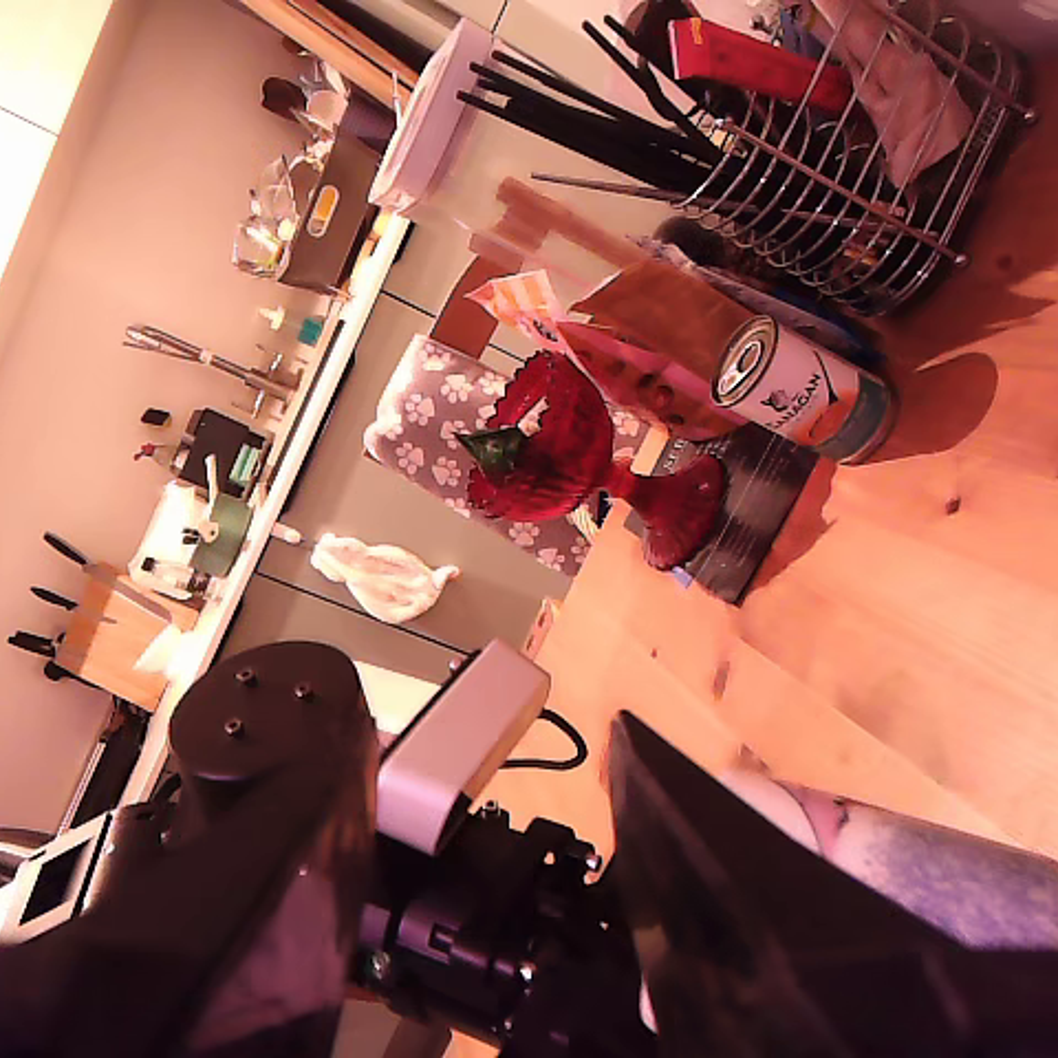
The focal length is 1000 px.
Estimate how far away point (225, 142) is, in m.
2.215
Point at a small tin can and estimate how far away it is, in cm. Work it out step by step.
Position in the image: (779, 380)
Opposite edges: (726, 353), (886, 433)
Size in the image = sqrt((886 - 726)^2 + (433 - 353)^2) = 179 px
Real size: about 9.7 cm
Distance = focal length * real size / size in the image = 1000 * 9.7 / 179 = 54.2 cm
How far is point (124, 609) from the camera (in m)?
2.291
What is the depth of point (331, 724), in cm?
30.5
